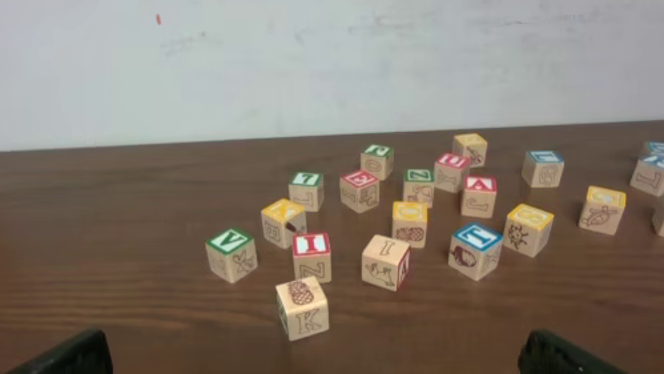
What's the depth of pixel (445, 337) in this frame? In meters, please.
0.303
Compare the depth of pixel (244, 55) and pixel (333, 368). Which is farther?
pixel (244, 55)
depth of pixel (650, 156)
In meters, please.
0.468
Which is closest to the camera between pixel (554, 9) and pixel (469, 268)?
pixel (469, 268)
what is distance of pixel (37, 345) to the camera
In meters, please.
0.302
